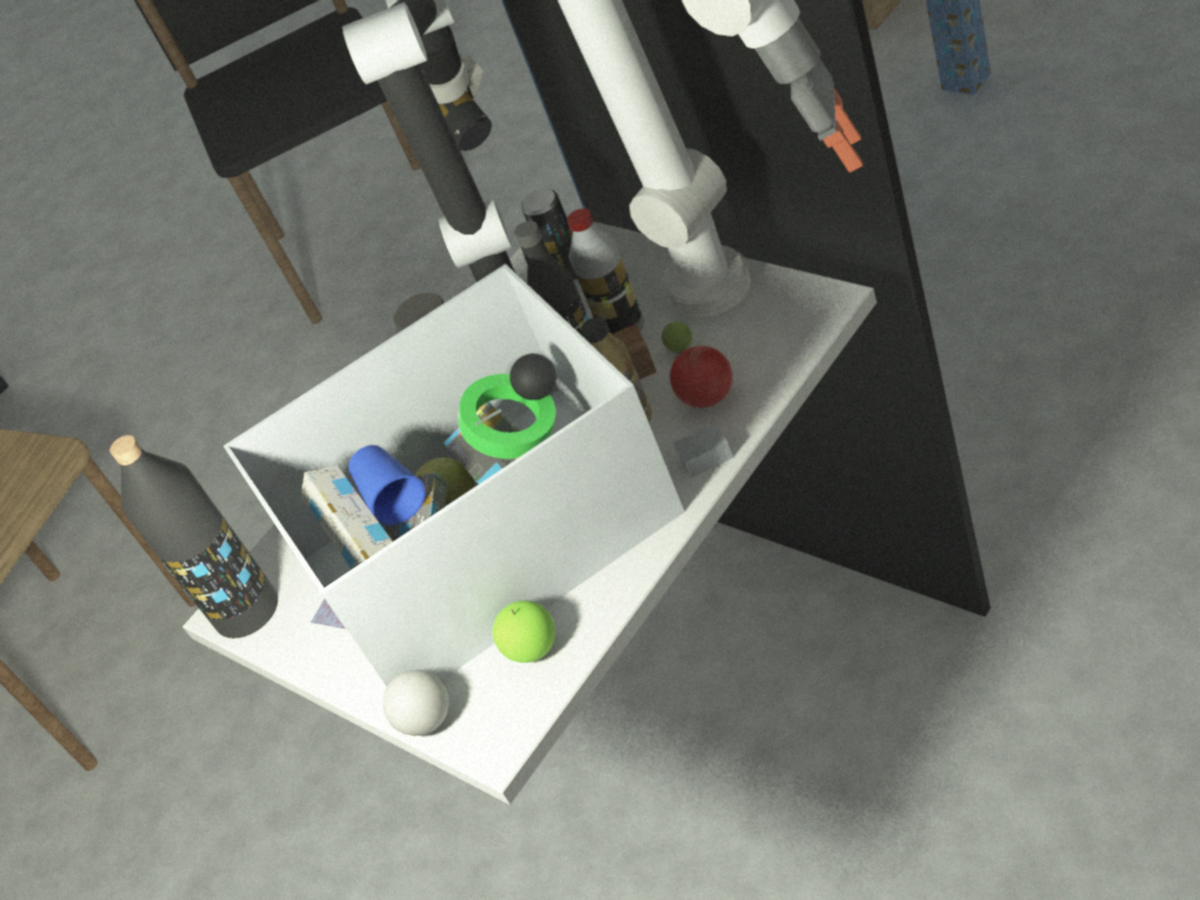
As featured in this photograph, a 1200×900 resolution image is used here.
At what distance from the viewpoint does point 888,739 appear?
2579mm

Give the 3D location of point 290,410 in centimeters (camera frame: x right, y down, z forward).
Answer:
(-36.5, -4.7, 192.9)

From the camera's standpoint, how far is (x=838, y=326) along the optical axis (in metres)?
2.061

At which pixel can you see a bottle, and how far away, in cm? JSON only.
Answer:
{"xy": [602, 274], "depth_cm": 207.9}

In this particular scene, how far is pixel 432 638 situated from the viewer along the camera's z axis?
5.983 ft

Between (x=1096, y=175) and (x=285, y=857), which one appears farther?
(x=1096, y=175)

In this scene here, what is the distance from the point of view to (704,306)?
2.123 m

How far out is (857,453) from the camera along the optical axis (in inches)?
99.90

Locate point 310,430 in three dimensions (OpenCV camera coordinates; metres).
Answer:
(-0.347, -0.023, 1.960)

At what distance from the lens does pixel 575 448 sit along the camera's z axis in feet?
5.847

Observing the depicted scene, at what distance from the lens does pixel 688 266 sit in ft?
6.912

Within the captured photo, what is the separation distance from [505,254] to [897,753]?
3.376ft

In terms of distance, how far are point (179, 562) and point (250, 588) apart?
0.345 ft

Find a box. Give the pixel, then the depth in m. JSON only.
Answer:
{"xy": [343, 515], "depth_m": 1.860}

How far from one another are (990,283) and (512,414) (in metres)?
1.413

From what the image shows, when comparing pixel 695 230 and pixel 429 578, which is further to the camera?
pixel 695 230

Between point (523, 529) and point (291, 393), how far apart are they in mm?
1901

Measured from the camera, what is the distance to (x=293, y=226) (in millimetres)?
4033

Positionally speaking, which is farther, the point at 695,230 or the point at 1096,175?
the point at 1096,175
